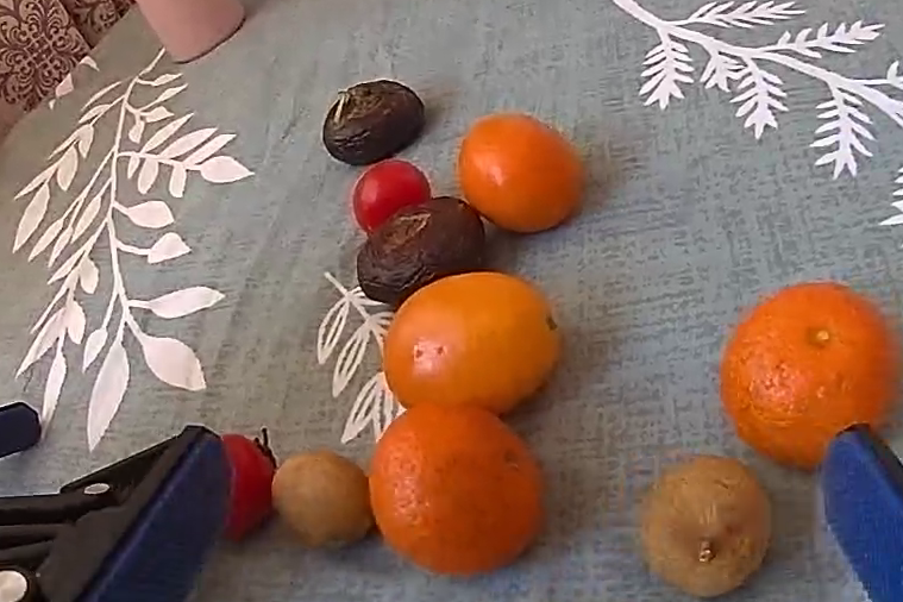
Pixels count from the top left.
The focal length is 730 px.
> if the fingers only open to 70 mm, is the smooth orange at (518, 171) too wide for them?
no
> What should the robot do to move the smooth orange at (518, 171) to where the dark wrinkled fruit at (432, 240) is? Give the distances along the camera's left/right, up/down and forward/back.
25 mm to the left, 20 mm down, 4 mm back
